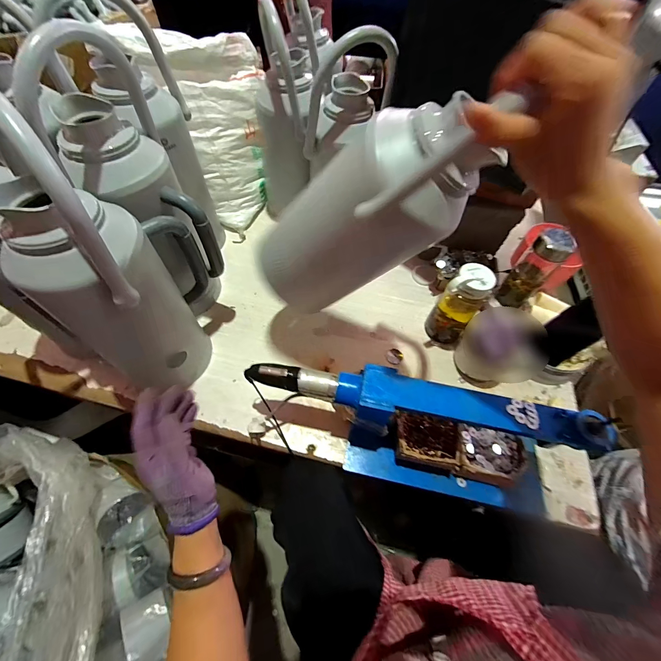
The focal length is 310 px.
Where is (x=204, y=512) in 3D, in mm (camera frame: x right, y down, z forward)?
(-145, 209, 352)

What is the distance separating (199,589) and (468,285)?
0.59 metres

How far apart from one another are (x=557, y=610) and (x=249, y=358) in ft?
1.89

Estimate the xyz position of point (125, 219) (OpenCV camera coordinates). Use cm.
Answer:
(-26.4, -14.3, 39.3)

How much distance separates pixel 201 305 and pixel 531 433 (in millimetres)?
673

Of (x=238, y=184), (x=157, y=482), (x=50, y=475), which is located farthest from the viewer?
(x=238, y=184)

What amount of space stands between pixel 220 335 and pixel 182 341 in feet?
0.48

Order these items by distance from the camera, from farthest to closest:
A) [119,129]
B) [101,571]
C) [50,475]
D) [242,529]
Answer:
1. [242,529]
2. [50,475]
3. [101,571]
4. [119,129]

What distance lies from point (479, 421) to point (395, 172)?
35.2 cm

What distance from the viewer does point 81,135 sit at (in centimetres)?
40.8

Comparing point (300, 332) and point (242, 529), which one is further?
point (242, 529)

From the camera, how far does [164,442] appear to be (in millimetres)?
333

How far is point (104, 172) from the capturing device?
0.43 meters

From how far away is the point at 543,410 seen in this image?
1.468 feet

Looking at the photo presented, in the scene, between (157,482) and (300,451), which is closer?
(157,482)

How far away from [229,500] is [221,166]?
918 mm

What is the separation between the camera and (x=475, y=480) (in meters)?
0.53

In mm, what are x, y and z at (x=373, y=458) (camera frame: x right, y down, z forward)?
(79, 234, 560)

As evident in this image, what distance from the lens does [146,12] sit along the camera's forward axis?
85.9 centimetres

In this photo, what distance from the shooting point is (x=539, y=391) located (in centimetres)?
65.4

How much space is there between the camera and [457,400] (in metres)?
0.46

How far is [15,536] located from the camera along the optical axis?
667 millimetres

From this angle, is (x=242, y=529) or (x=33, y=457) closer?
(x=33, y=457)
